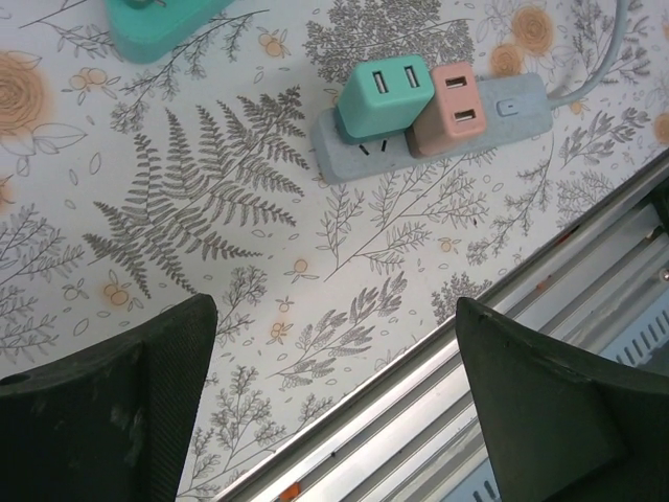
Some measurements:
From the viewpoint of this photo, the teal adapter located at (384, 97) is 0.201 m away.
From where the picture was taken, the point at (342, 83) is about 0.275 m away.
Seen from the camera, of the grey power strip located at (522, 106) and the pink adapter located at (460, 106) the further one is the grey power strip.
Along the camera's viewing axis, the point at (385, 480) is 0.274 m out.
In this image, the depth of the metal rail located at (439, 408) is roughly 0.288 m.
